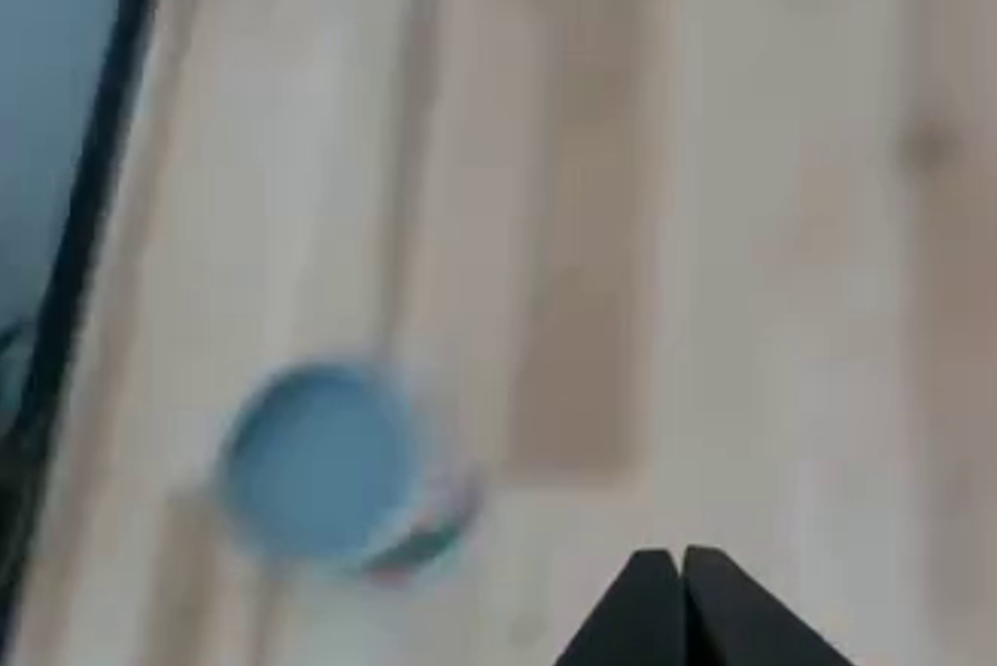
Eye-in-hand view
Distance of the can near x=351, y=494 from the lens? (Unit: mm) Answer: It's about 287 millimetres away.
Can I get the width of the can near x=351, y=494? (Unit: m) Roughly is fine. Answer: My estimate is 0.06 metres.
